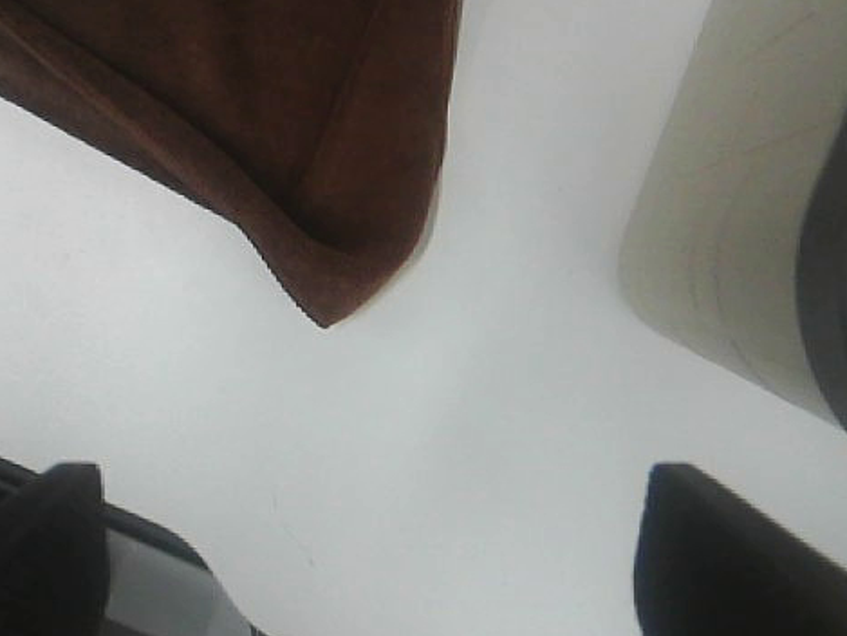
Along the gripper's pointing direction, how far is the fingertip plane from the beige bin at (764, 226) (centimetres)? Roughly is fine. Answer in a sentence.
Measured along the approach axis, the fingertips are short of the beige bin at (764, 226) by 11 centimeters.
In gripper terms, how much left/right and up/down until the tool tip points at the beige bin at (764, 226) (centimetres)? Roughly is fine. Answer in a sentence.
Lining up the fingers on the beige bin at (764, 226) means moving them 10 centimeters to the right and 1 centimeter up.
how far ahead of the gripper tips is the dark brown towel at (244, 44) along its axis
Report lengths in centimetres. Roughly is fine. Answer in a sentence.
Looking down the gripper's axis, the fingertips are behind the dark brown towel at (244, 44) by 25 centimeters.
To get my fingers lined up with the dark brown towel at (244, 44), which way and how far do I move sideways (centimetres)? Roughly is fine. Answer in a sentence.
The lateral offset of the dark brown towel at (244, 44) from the gripper fingertips is 4 centimeters to the left.
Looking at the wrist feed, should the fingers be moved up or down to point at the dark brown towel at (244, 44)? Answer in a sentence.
To aim directly at the dark brown towel at (244, 44), the end effector must shift, in its own camera frame, up.
